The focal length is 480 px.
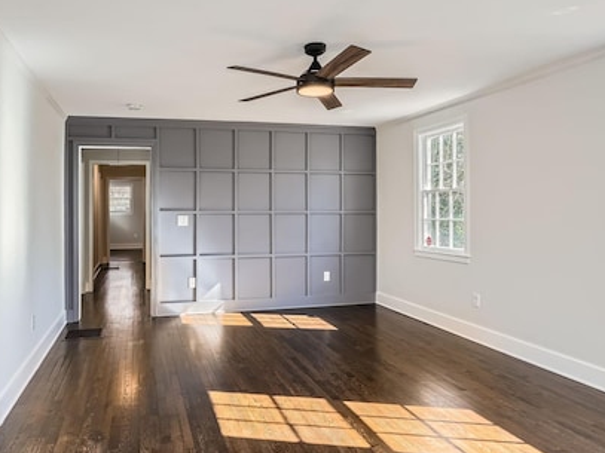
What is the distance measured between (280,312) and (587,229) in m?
3.36

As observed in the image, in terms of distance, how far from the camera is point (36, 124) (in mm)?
3739

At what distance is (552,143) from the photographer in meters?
3.99

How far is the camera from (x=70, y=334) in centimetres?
465

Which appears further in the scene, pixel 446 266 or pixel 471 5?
pixel 446 266

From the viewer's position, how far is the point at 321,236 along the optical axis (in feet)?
20.8

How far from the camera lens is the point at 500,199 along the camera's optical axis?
14.8ft

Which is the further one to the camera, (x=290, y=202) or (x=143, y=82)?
(x=290, y=202)

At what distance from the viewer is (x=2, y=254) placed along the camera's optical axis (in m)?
2.74

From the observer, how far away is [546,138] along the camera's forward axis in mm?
4043

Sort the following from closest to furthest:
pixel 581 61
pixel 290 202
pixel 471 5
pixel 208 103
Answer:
pixel 471 5 → pixel 581 61 → pixel 208 103 → pixel 290 202

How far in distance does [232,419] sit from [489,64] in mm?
3146

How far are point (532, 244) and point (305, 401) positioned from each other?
2.32m

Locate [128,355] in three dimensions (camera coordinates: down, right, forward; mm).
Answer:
(1130, -1527, 4069)

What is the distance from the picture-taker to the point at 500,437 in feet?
9.38

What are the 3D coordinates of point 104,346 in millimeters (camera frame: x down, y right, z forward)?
(1123, -1849, 4310)

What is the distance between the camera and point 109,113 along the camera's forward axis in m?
5.16

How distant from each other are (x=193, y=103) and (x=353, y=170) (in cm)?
250

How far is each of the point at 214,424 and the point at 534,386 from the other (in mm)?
2301

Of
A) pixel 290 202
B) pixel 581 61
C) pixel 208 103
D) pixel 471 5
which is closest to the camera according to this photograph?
pixel 471 5

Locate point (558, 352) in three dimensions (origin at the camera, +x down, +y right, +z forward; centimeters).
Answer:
(97, 193, 402)

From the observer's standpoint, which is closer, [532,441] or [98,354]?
[532,441]

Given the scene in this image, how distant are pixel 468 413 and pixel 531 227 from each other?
5.80 feet
